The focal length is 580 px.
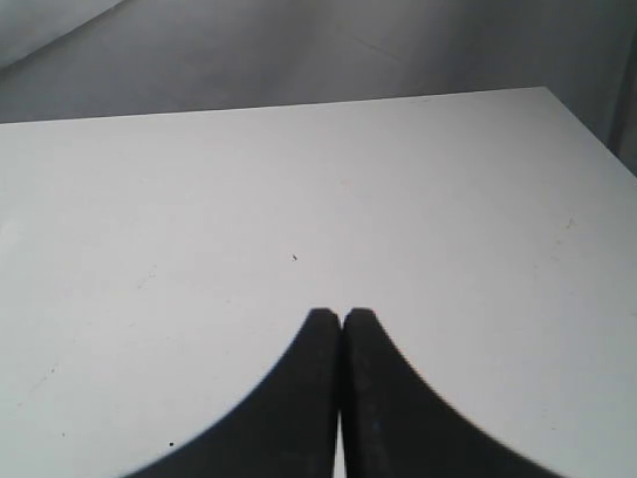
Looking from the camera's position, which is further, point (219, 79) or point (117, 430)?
point (219, 79)

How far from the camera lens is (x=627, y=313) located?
374 millimetres

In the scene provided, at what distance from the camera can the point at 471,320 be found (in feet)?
1.235

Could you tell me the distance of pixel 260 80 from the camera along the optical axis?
927mm

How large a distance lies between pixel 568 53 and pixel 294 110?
497 mm

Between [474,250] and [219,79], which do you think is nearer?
[474,250]

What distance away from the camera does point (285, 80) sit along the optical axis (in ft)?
3.045

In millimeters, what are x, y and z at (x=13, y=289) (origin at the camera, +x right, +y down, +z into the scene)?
(-219, 36, 427)

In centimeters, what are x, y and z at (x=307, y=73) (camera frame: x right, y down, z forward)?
(-1.8, -26.7, 92.2)

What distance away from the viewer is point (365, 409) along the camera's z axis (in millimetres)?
79

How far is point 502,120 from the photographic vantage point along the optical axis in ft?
2.037

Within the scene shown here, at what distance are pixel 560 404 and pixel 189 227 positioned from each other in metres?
0.306

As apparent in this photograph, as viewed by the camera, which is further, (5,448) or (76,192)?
(76,192)

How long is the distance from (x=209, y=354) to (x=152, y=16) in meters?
0.656

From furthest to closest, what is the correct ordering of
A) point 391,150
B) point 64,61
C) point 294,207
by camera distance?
point 64,61
point 391,150
point 294,207

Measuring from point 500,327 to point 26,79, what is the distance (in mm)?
823

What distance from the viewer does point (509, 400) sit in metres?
0.325

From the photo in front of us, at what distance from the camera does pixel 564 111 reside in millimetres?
630

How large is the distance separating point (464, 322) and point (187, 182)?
294 millimetres

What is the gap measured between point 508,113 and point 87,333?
483 mm

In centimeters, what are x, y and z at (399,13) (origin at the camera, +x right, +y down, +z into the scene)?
(12.3, -34.1, 86.2)

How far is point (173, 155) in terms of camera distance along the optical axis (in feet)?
1.935

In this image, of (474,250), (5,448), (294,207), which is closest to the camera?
(5,448)
